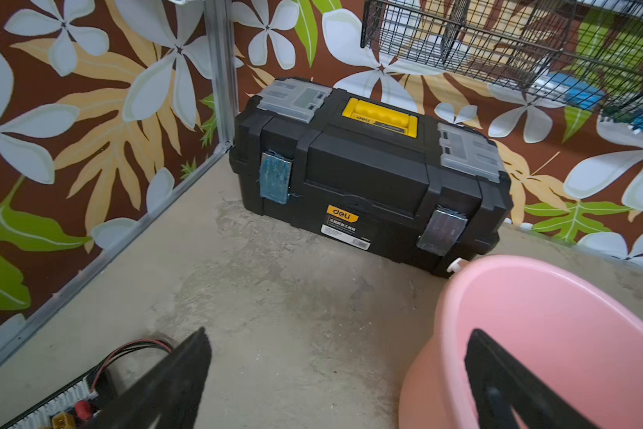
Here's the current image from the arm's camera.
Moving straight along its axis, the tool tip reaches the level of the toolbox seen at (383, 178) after 26.4 centimetres.
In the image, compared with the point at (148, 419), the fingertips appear higher.
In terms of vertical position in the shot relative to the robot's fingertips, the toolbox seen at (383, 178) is further up.
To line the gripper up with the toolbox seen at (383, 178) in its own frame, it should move 5.8 centimetres to the right and 5.1 centimetres down.
